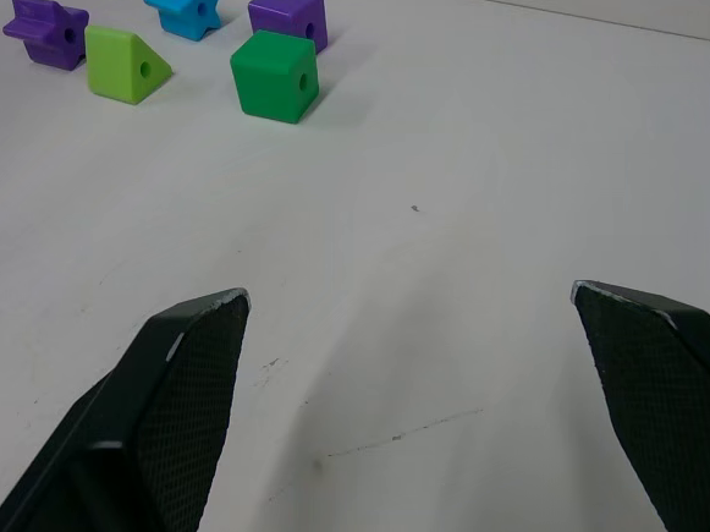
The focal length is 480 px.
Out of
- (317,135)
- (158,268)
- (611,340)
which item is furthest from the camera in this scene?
(317,135)

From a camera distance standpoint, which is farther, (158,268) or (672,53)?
(672,53)

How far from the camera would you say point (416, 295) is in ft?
0.544

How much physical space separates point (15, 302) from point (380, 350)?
0.132 metres

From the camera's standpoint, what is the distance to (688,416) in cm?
6.7

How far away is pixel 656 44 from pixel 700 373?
0.294 meters

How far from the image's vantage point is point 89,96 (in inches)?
10.17

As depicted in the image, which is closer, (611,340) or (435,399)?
(611,340)

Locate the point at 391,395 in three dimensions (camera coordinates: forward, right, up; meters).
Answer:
(0.143, 0.011, -0.039)

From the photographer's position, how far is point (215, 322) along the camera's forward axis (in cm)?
8.3

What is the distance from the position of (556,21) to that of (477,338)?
0.808 ft

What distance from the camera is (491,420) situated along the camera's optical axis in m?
0.136

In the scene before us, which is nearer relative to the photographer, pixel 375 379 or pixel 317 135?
pixel 375 379

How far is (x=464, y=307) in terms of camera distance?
16.2cm

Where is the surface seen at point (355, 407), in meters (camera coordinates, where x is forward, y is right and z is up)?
(0.141, 0.000, -0.042)

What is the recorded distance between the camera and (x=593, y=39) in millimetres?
284

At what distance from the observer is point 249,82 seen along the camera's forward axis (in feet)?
0.721

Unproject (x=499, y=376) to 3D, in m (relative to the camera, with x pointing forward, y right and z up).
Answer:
(0.145, 0.044, -0.034)

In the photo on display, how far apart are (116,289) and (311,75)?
0.439 feet

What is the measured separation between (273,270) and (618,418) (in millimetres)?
121

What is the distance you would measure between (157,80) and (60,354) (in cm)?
16.0

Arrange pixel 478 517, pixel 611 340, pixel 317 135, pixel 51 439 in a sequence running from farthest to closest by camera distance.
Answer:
pixel 317 135, pixel 478 517, pixel 611 340, pixel 51 439

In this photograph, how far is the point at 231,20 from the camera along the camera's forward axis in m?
0.308
